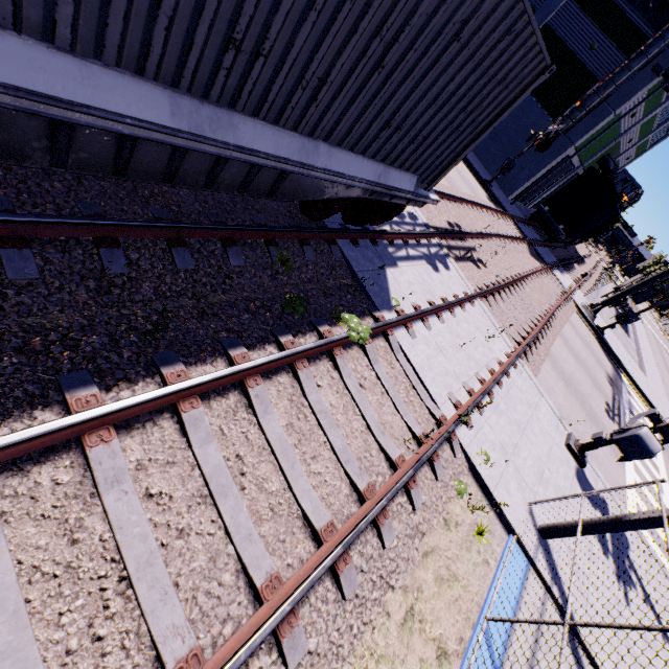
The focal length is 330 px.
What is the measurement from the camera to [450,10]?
3.58 meters

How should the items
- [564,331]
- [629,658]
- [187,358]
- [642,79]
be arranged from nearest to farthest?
[187,358], [629,658], [564,331], [642,79]

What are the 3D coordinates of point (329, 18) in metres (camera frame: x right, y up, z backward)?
(-0.04, 2.84, -3.01)

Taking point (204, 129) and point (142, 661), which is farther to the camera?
point (204, 129)

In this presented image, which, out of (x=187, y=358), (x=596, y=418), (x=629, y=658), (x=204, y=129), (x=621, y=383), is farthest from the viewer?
(x=621, y=383)

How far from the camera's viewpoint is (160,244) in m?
4.11

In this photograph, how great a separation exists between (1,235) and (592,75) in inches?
1256

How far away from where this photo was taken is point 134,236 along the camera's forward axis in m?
3.87

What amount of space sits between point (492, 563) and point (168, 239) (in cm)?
650

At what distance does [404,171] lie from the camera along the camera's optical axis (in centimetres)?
587

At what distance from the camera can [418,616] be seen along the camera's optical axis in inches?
153

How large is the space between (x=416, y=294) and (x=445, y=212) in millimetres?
7231

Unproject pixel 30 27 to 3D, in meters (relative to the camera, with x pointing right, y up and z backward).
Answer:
(-1.93, 1.95, -2.13)

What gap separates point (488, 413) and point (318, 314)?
436cm

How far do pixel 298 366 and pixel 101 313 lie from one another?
220 cm

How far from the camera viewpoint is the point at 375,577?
3.73 m

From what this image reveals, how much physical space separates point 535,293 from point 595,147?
67.8ft

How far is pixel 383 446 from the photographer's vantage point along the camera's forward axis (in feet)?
15.3

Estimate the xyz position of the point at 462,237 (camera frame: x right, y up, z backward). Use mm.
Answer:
(4785, 3613, -12500)

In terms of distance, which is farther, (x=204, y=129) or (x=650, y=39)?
(x=650, y=39)

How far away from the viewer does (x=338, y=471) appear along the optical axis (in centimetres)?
407

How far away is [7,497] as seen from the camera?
7.61 feet

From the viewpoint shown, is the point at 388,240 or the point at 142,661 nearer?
the point at 142,661
